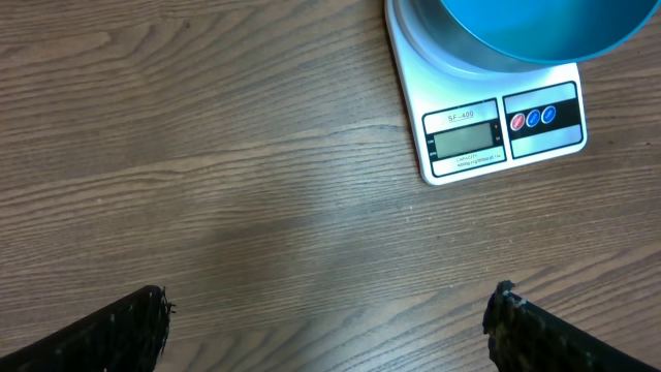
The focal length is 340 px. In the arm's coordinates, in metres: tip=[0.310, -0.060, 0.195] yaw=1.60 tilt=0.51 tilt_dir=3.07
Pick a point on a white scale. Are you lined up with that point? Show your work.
White scale: at (499, 120)
Where the gripper would land: (317, 235)
Offset right in the picture ≈ 0.156 m
Offset up in the picture ≈ 0.101 m
Picture right, in the arm's axes = (cos(yaw), sin(yaw)) = (cos(1.60), sin(1.60)) = (-0.029, 1.000)
Picture up, in the arm's axes = (-sin(yaw), cos(yaw)) = (-1.000, -0.029)
Move = offset right · picture right + offset up · picture up = 0.156 · (-0.029, 1.000) + 0.101 · (-1.000, -0.029) = (-0.106, 0.153) m
Target = tip + move = (0.310, -0.060) + (-0.106, 0.153) = (0.204, 0.093) m
Length of the move = √((-0.106)² + 0.153²) = 0.186 m
Lined up (within 0.02 m)? 0.186 ≥ 0.02, so no
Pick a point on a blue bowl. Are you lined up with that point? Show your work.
Blue bowl: at (542, 31)
Where the gripper would land: (317, 235)
Offset right in the picture ≈ 0.182 m
Offset up in the picture ≈ 0.171 m
Picture right, in the arm's axes = (cos(yaw), sin(yaw)) = (cos(1.60), sin(1.60)) = (-0.029, 1.000)
Picture up, in the arm's axes = (-sin(yaw), cos(yaw)) = (-1.000, -0.029)
Move = offset right · picture right + offset up · picture up = 0.182 · (-0.029, 1.000) + 0.171 · (-1.000, -0.029) = (-0.176, 0.177) m
Target = tip + move = (0.310, -0.060) + (-0.176, 0.177) = (0.134, 0.117) m
Length of the move = √((-0.176)² + 0.177²) = 0.250 m
Lined up (within 0.02 m)? 0.250 ≥ 0.02, so no
